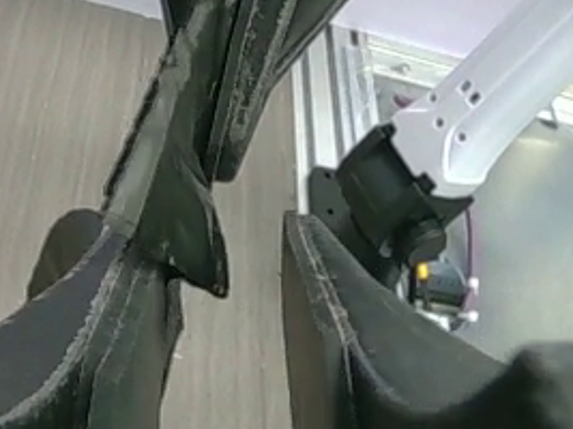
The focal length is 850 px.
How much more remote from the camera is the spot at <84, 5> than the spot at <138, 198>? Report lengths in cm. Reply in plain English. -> With the spot at <138, 198> set to zero depth, the spot at <84, 5> sits at 64.6 centimetres.
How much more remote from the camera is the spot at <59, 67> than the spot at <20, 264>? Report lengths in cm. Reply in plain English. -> With the spot at <20, 264> set to zero depth, the spot at <59, 67> sits at 12.5 centimetres.
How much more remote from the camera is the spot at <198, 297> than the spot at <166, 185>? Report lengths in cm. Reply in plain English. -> With the spot at <166, 185> set to zero depth, the spot at <198, 297> sits at 49.9 centimetres.
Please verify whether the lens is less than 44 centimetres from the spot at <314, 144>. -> No.
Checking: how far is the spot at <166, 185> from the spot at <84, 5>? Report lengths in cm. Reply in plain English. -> In the real scene, the spot at <166, 185> and the spot at <84, 5> are separated by 69.4 centimetres, point to point.
